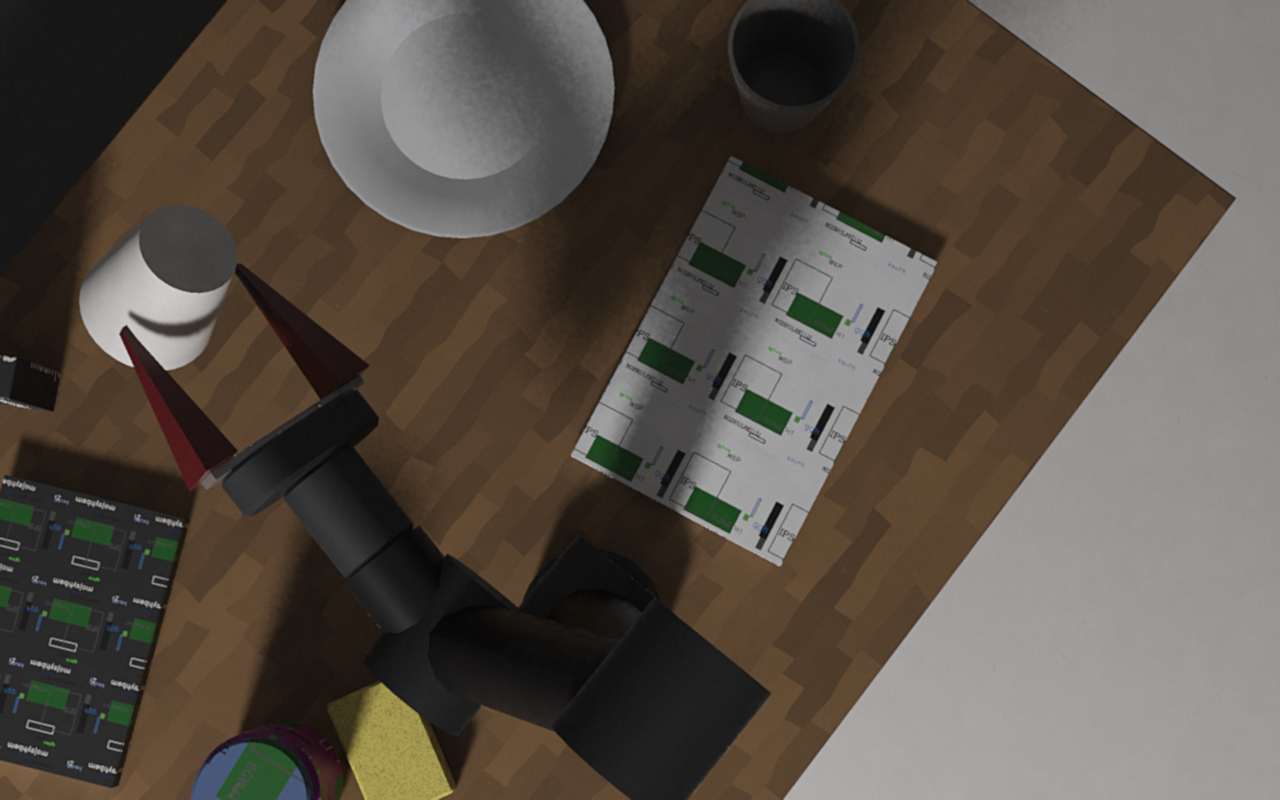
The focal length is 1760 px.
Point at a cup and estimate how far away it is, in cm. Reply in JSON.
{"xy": [161, 286], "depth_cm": 103.4}
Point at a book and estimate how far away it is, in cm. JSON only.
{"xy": [754, 360], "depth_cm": 124.8}
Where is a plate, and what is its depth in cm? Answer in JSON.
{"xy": [463, 108], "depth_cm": 127.5}
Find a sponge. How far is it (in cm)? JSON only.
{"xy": [390, 747], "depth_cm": 120.5}
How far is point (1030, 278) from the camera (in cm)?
126.3
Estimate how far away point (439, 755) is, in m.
1.21
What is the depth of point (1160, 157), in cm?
127.2
